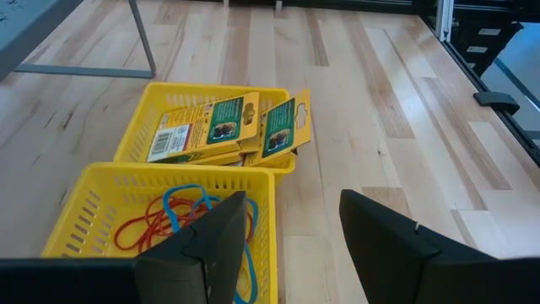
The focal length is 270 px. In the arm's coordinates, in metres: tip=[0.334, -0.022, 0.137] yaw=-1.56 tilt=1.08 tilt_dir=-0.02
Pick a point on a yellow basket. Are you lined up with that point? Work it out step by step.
Yellow basket: pixel (116, 187)
Going straight down, the gripper lands at: (281, 276)
Gap right in the image ≈ -0.139 m
Gap up in the image ≈ 0.078 m
Image right, in the arm's axes = (cos(yaw), sin(yaw)) = (cos(-1.56), sin(-1.56)) = (0.011, -1.000)
Image up, in the arm's axes = (-sin(yaw), cos(yaw)) = (1.000, 0.011)
Move = gap right × image right + gap up × image up = -0.139 × (0.011, -1.000) + 0.078 × (1.000, 0.011) = (0.076, 0.140) m
New position = tip + move = (0.334, -0.022) + (0.076, 0.140) = (0.410, 0.118) m
Length of the move = √(0.076² + 0.140²) = 0.159 m
Lined up (within 0.02 m)? 0.159 ≥ 0.02, so no
